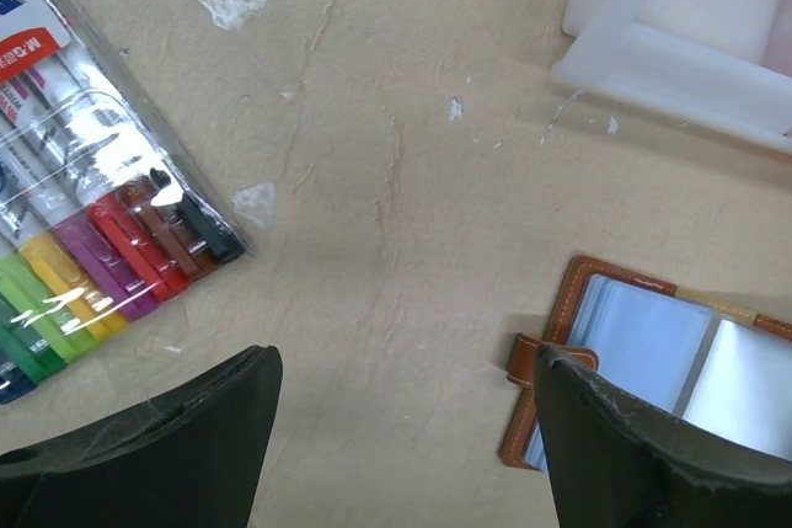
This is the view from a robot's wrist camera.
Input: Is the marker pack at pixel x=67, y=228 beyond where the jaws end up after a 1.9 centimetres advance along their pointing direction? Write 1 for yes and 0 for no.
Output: 1
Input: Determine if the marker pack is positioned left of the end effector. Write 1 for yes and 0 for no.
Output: 1
